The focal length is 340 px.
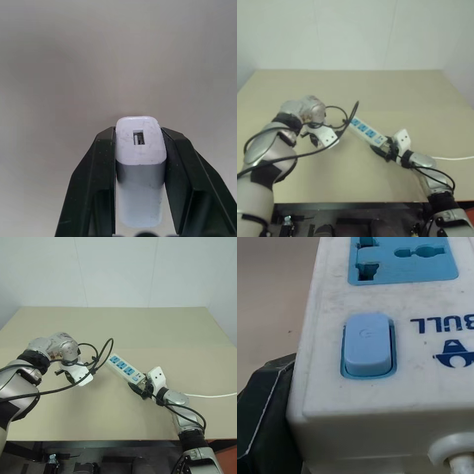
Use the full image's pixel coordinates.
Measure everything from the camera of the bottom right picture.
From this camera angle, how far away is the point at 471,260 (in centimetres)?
10.0

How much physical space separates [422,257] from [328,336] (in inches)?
1.67

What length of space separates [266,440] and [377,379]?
2.5 cm

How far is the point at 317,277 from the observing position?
103 mm

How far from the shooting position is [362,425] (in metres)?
0.071

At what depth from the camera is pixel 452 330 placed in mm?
80

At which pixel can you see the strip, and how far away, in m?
(407,290), 0.092 m

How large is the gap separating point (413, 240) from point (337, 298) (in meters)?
0.037

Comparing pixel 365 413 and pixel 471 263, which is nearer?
pixel 365 413

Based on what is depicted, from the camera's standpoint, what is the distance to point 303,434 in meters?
0.073

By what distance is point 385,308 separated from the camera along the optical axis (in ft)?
0.290

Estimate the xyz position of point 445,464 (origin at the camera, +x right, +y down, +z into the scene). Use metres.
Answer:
(0.021, 0.025, 0.079)

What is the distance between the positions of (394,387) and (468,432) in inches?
0.74

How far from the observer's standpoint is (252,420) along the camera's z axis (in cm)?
6.4

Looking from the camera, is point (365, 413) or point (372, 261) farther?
point (372, 261)

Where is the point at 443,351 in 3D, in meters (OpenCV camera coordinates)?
(0.020, -0.001, 0.076)

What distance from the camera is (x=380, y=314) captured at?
8.2 cm

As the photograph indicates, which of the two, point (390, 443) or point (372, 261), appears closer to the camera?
point (390, 443)
